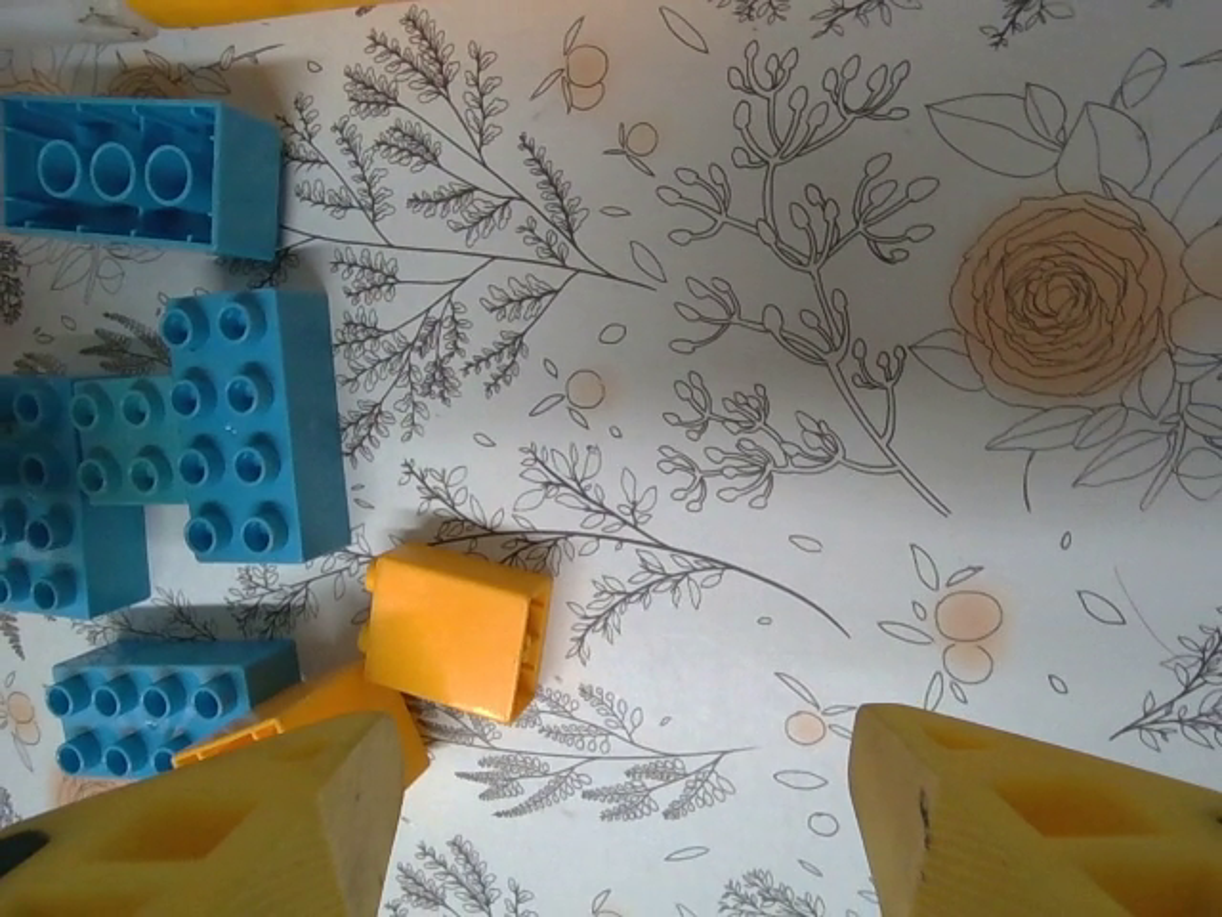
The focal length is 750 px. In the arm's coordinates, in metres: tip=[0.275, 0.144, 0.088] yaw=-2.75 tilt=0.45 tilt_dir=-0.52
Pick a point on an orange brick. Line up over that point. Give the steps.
Orange brick: at (455, 631)
Where the gripper would land: (719, 589)
Gap right in the image ≈ -0.057 m
Gap up in the image ≈ -0.009 m
Image right, in the arm's axes = (cos(yaw), sin(yaw)) = (cos(-2.75), sin(-2.75)) = (-0.924, -0.382)
Image up, in the arm's axes = (-sin(yaw), cos(yaw)) = (0.382, -0.924)
Move = gap right * image right + gap up * image up = -0.057 * (-0.924, -0.382) + (-0.009) * (0.382, -0.924) = (0.049, 0.030) m
Target = tip + move = (0.275, 0.144) + (0.049, 0.030) = (0.324, 0.174) m
Length of the move = sqrt(0.049^2 + 0.030^2) = 0.057 m
Already lined up (within 0.02 m)? 0.057 >= 0.02, so no
